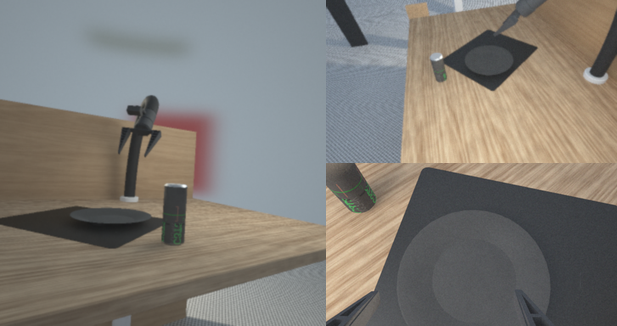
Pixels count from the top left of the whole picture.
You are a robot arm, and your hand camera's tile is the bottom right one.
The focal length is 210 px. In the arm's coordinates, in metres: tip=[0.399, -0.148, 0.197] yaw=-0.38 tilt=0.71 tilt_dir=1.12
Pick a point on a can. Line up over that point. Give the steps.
Can: pixel (337, 171)
Going straight down, the gripper lands at: (455, 314)
Offset right in the picture ≈ -0.164 m
Offset up in the picture ≈ 0.179 m
Picture right, in the arm's axes = (cos(yaw), sin(yaw)) = (cos(-0.38), sin(-0.38)) = (0.929, -0.371)
Picture up, in the arm's axes = (-sin(yaw), cos(yaw)) = (0.371, 0.929)
Move = offset right × picture right + offset up × picture up = -0.164 × (0.929, -0.371) + 0.179 × (0.371, 0.929) = (-0.086, 0.227) m
Target = tip + move = (0.399, -0.148) + (-0.086, 0.227) = (0.313, 0.079) m
Length of the move = √((-0.086)² + 0.227²) = 0.243 m
Lined up before the move (within 0.02 m)? 0.243 ≥ 0.02, so no
